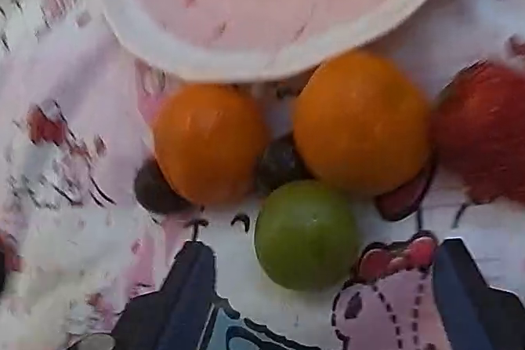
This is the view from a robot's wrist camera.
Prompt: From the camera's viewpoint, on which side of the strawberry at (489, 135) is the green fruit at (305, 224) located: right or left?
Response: Left.

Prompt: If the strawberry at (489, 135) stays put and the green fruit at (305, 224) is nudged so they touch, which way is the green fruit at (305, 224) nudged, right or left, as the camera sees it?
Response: Right.

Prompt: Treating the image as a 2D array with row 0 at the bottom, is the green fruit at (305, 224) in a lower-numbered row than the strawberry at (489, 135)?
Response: Yes.

